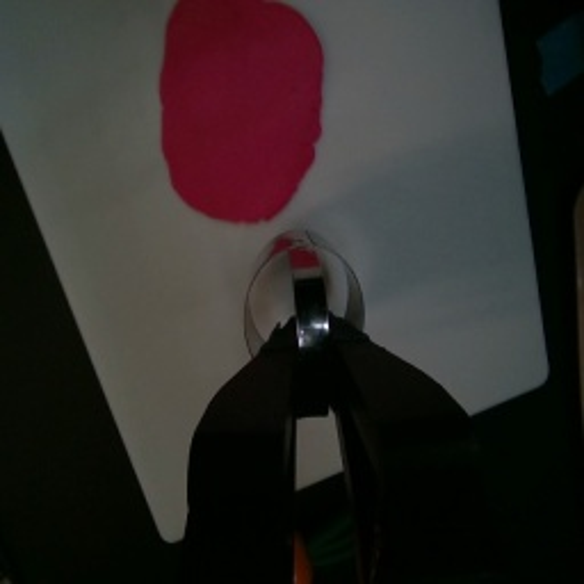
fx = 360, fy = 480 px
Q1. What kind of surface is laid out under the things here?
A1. A flat white board with rounded corners, lying on something dark.

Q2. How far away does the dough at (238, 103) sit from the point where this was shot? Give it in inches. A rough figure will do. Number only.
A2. 7

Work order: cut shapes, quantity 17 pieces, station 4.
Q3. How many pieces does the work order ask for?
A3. The work order asks for 17 pieces.

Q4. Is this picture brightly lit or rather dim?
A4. It's rather dim, with the areas around the edges almost black.

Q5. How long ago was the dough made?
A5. I can't tell from a photo when it was made.

